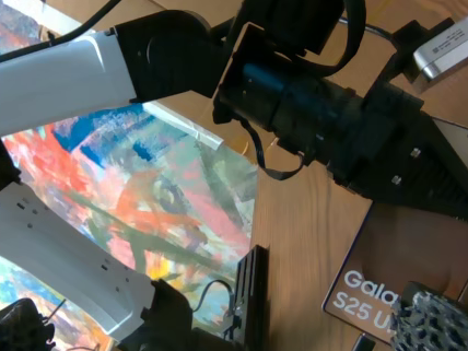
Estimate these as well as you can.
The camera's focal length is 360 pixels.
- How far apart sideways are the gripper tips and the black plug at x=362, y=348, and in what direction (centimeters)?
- Best guess: 12.3 centimeters right.
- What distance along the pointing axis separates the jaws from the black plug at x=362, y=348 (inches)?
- 5.2 inches.
